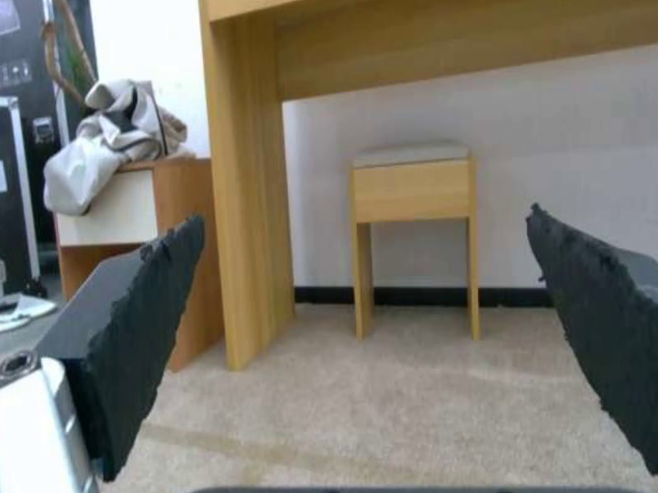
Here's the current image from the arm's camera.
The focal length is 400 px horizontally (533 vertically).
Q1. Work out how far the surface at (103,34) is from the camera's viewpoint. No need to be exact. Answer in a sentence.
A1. It's roughly 1.7 m from the lens.

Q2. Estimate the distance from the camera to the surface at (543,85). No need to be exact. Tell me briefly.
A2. Estimated at 1.2 m.

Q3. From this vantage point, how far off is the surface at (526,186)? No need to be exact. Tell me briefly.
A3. Close to 1.2 m.

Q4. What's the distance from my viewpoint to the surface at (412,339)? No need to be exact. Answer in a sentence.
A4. It's 1.1 m away.

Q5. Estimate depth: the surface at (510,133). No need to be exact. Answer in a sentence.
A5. Its depth is about 1.2 m.

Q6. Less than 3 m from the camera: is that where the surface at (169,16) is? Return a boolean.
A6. True

